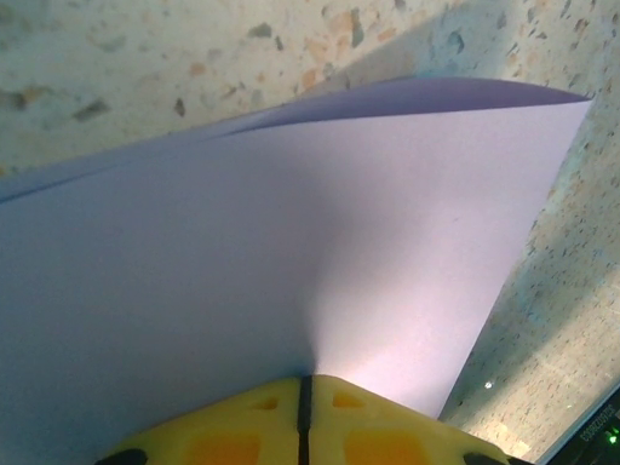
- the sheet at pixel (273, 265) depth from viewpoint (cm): 6.9
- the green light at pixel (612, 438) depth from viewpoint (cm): 38.5
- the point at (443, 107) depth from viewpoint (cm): 7.3
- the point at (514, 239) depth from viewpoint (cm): 10.9
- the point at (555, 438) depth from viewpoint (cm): 33.0
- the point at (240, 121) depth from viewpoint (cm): 5.6
